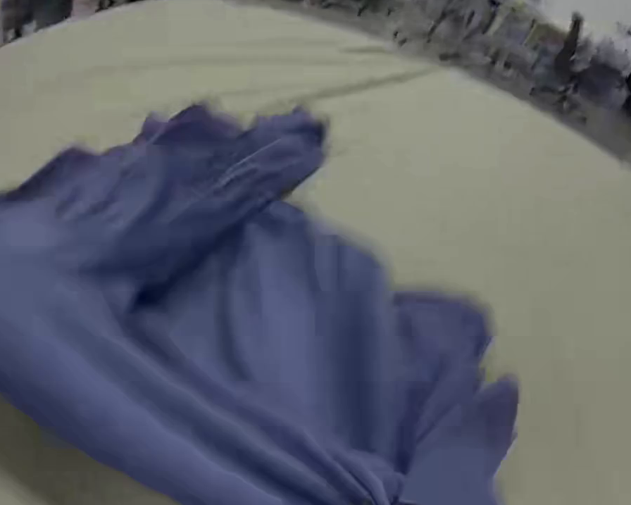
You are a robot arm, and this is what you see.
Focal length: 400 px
Seen from the camera, which is farther off, point (446, 113) or point (218, 10)?
(A) point (446, 113)
(B) point (218, 10)
B
Which is further into the scene, point (485, 158) or point (340, 36)?
(A) point (485, 158)
(B) point (340, 36)
B
So how far away from us is point (525, 141) in this picture?
(A) 65 cm
(B) 133 cm
A
How much more distant than point (518, 347) is point (329, 101)?
(A) 52 cm
(B) 28 cm
B
Point (446, 113) to point (485, 158), how far?
(A) 20 cm
(B) 10 cm
(C) 14 cm
(D) 28 cm
C
I'd like to know the distance between point (340, 36) and point (518, 347).
(A) 38 cm
(B) 57 cm
(C) 86 cm
(D) 25 cm
C
